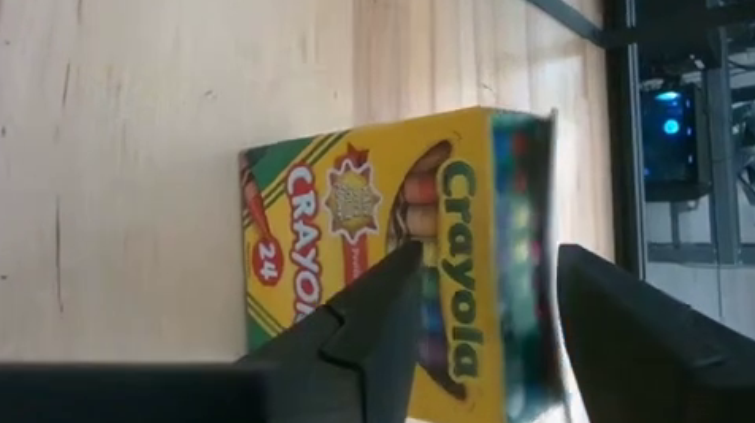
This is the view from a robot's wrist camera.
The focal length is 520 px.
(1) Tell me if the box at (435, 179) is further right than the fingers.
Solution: No
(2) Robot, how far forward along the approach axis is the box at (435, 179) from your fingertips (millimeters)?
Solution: 9 millimeters
